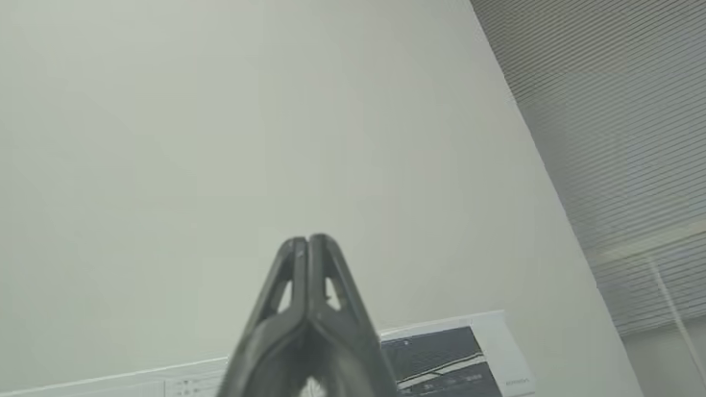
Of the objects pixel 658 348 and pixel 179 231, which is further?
pixel 658 348

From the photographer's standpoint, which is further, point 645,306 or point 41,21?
point 645,306

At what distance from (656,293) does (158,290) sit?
164.8cm

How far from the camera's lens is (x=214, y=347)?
1025mm

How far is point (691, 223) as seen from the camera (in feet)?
4.40

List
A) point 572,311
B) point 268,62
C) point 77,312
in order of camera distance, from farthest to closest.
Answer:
point 268,62, point 572,311, point 77,312

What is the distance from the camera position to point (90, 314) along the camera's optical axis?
100.0 centimetres

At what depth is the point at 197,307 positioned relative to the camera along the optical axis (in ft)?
3.50

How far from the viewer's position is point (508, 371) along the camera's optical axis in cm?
53.8

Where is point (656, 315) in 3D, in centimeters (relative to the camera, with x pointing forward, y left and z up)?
(168.7, -106.6, -41.4)

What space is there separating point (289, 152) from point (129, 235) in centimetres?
49.7

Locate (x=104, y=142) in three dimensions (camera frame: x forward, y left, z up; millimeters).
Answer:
(1225, 672, 152)

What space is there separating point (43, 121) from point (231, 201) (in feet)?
1.83

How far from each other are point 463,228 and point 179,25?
111.0cm

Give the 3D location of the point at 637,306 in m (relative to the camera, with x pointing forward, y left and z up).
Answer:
(1.715, -1.014, -0.386)

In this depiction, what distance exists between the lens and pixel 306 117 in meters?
1.41

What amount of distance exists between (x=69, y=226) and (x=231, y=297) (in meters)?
0.43

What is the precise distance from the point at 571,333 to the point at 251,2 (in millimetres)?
1418

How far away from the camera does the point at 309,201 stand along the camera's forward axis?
1.30 m

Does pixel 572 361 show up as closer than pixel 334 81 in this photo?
Yes

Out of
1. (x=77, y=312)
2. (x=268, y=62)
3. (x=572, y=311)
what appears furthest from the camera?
(x=268, y=62)

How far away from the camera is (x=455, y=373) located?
20.74 inches

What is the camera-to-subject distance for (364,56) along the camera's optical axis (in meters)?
1.40
